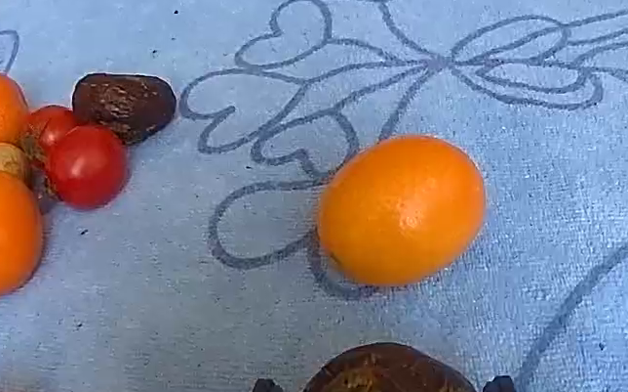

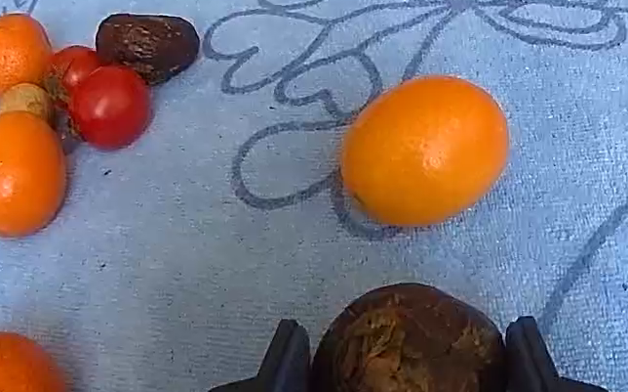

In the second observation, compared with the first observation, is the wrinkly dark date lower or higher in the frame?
higher

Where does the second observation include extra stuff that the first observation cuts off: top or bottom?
bottom

